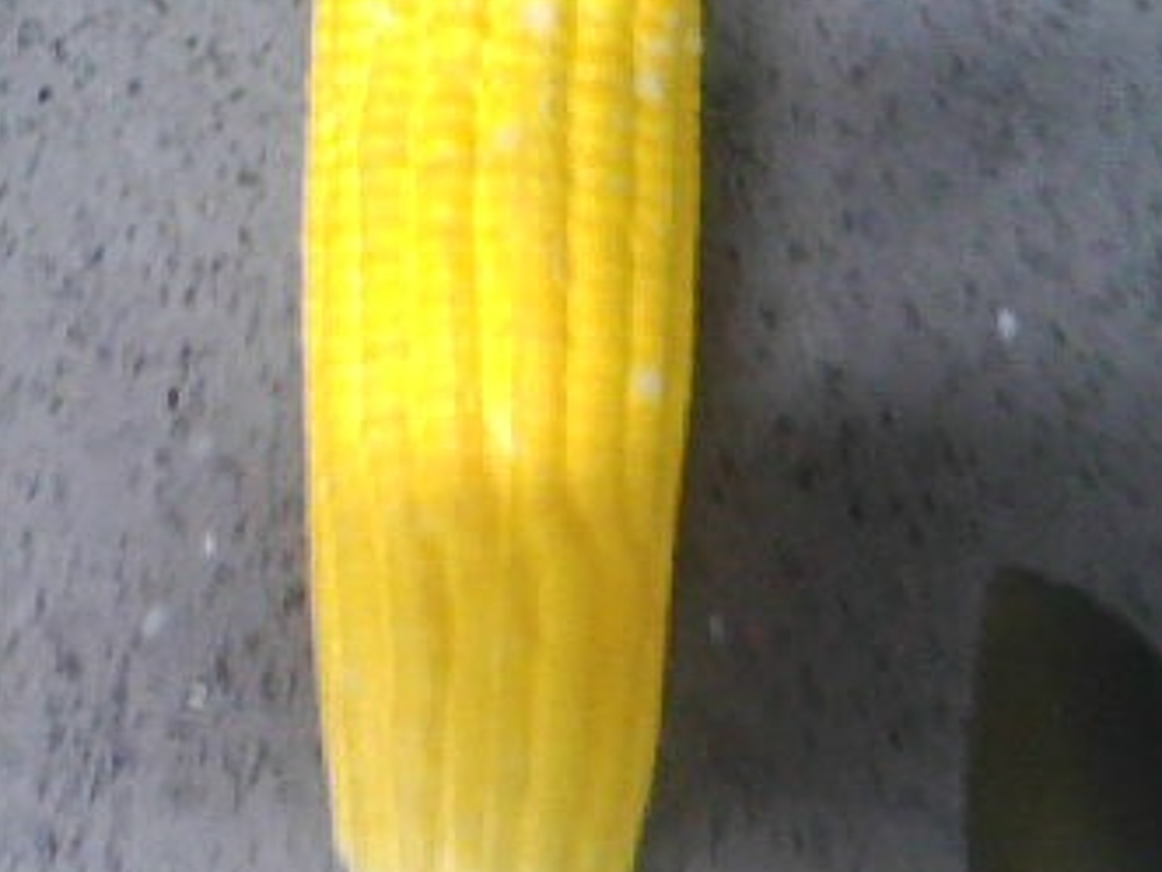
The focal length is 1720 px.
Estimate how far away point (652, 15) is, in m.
0.212
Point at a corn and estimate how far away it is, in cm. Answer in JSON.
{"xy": [502, 204], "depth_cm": 20.3}
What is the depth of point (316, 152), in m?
0.218
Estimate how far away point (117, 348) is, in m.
0.247
